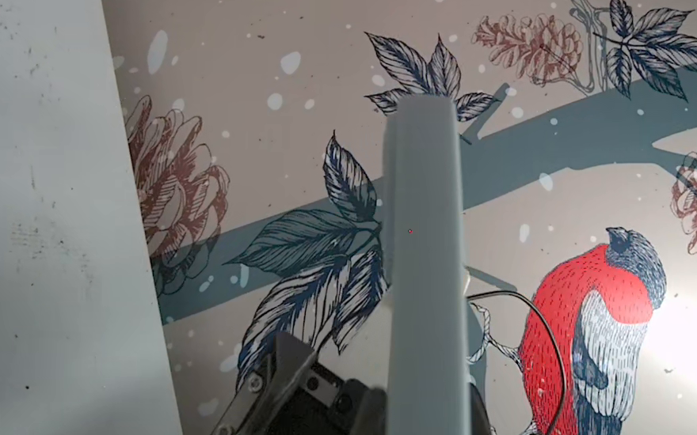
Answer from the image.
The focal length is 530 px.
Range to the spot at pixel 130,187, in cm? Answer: about 73.3 centimetres
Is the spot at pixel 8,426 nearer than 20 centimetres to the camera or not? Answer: no
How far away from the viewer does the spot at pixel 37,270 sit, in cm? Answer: about 51.1 centimetres
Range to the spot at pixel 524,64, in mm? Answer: about 766 millimetres
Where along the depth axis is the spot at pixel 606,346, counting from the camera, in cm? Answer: about 74.0 centimetres
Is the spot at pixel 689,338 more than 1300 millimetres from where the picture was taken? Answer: no
